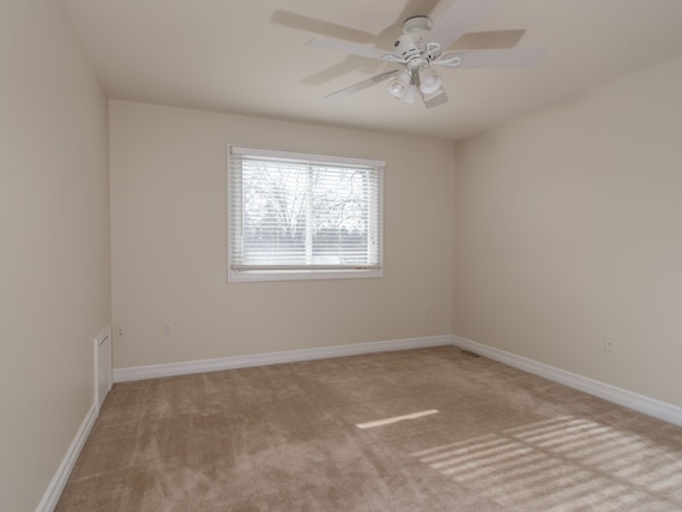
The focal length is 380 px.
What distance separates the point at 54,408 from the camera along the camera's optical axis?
179 cm

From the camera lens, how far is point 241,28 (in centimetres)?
223

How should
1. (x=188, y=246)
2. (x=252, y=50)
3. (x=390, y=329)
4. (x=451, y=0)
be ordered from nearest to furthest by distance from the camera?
(x=451, y=0), (x=252, y=50), (x=188, y=246), (x=390, y=329)

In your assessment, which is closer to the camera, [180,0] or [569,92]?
[180,0]

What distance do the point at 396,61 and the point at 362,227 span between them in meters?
2.28

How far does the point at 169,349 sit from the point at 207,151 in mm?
1855

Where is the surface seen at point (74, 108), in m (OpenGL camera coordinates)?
(-1.53, 0.85, -2.22)

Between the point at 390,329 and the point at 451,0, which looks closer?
the point at 451,0

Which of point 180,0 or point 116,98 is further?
point 116,98

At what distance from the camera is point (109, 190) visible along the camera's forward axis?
328cm

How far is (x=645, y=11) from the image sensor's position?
2020 mm

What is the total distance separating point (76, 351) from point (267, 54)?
214cm

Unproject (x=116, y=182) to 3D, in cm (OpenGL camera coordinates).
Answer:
(-193, 63, -332)

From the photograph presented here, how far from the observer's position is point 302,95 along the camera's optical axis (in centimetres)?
318

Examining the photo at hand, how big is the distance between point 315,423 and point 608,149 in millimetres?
2974

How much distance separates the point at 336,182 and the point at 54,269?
2.73m

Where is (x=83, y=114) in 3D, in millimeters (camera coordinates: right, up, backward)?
(-1612, 886, -2416)

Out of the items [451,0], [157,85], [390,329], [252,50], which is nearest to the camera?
[451,0]

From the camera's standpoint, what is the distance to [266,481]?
1.92 meters

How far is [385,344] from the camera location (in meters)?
4.33

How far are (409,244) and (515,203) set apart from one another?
1.21 m

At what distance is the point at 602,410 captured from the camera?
2.73 m

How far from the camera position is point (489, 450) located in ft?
7.26
